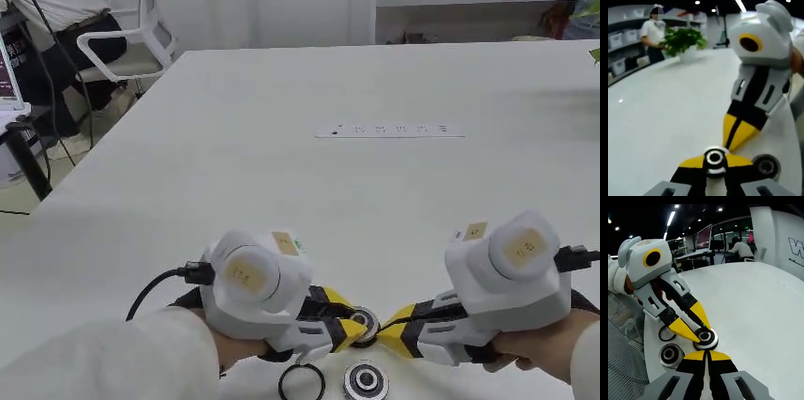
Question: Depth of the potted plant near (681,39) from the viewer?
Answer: 662 mm.

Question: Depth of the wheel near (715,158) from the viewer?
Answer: 116 mm.

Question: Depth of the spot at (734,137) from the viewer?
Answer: 134 mm.

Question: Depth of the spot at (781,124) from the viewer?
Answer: 168 mm.

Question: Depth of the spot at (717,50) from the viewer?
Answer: 1484 mm.

